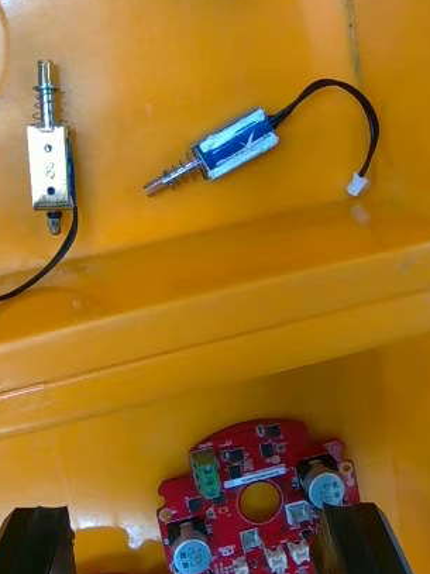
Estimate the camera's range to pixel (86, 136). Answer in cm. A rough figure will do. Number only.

20

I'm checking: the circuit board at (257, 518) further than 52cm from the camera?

No.

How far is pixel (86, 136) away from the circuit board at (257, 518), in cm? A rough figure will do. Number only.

18

